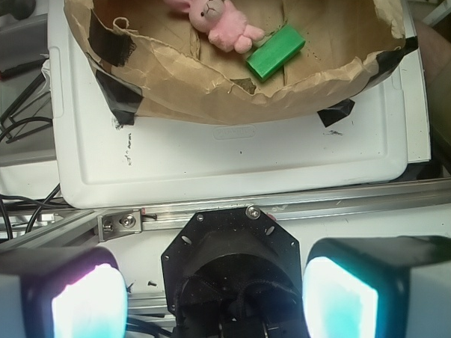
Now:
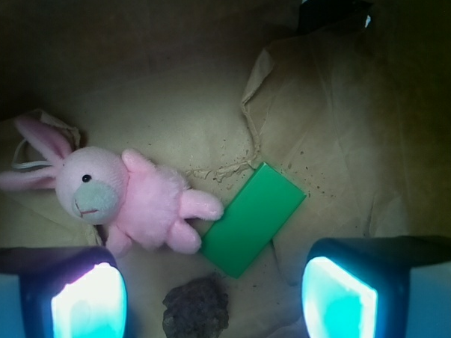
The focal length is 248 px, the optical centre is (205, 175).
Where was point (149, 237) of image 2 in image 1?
[228, 36]
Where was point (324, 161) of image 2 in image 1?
[319, 40]
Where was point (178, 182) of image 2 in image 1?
[246, 18]
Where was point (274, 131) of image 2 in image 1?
[295, 16]
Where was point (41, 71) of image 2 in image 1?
out of view
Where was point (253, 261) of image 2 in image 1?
[271, 83]
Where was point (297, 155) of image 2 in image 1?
[305, 33]
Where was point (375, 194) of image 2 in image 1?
[343, 60]
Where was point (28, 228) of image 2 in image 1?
[161, 36]
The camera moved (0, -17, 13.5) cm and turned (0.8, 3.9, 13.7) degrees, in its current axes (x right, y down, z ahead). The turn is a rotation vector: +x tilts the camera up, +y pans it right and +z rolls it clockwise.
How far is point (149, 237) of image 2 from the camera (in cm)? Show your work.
In image 1: (228, 36)
Lens distortion: small
Corrected for the turn = (228, 36) rotated by (-0.8, -3.9, -13.7) degrees = (178, 41)
Shift in y = 41 − 237 = -196 px
Pixels from centre = 41 − 175 = -134 px
Depth = (focal length × move down − pixels from centre × move ahead) ÷ shift = (248 × (-17) − (-134) × 13.5) ÷ (-196) = (-4216 − (-1809)) ÷ (-196) = -2407 ÷ (-196) = 12.3 cm
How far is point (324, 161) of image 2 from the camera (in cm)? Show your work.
In image 1: (319, 40)
Lens distortion: too large to triangulate
Depth by eye ≈ 15.1 cm
